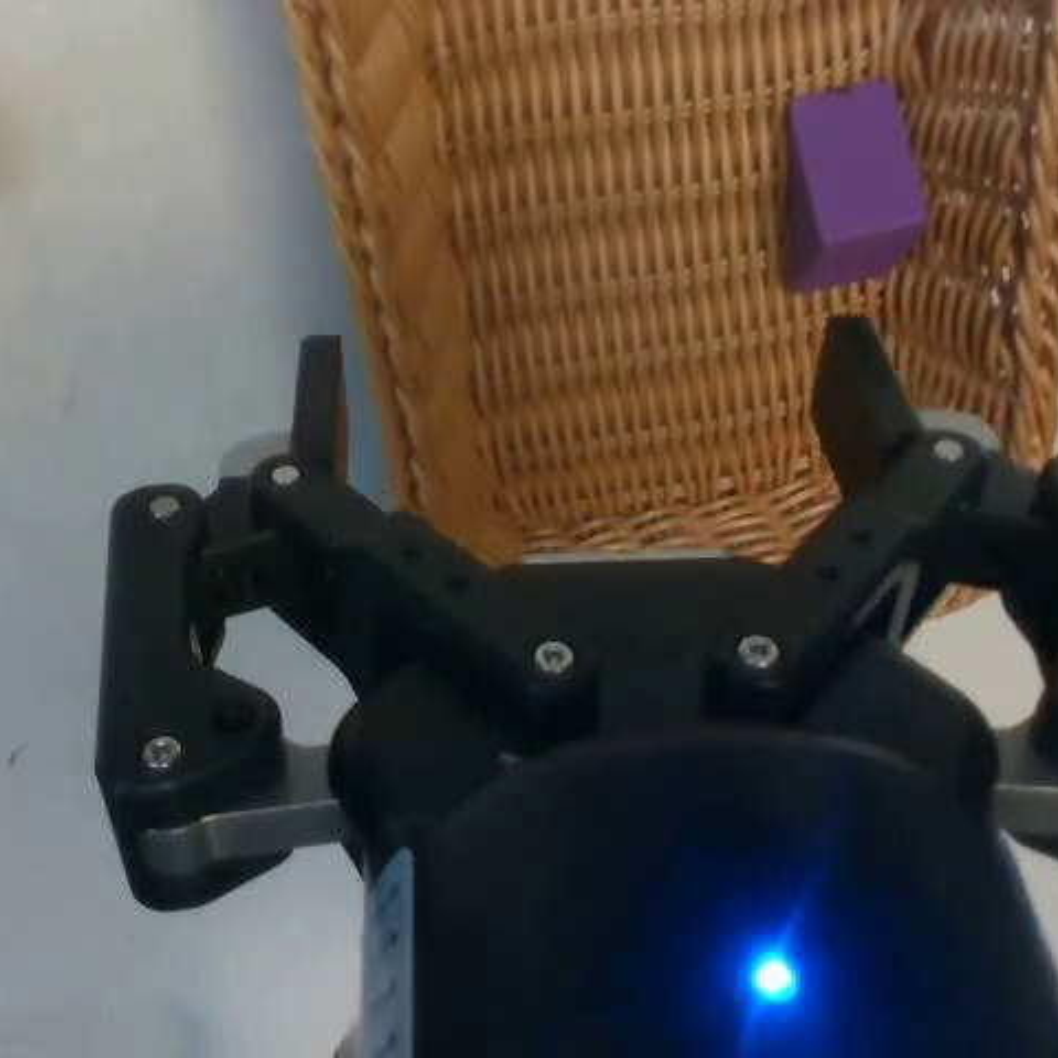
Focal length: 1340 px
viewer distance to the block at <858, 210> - 370 millimetres.
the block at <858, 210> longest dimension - 55 millimetres.
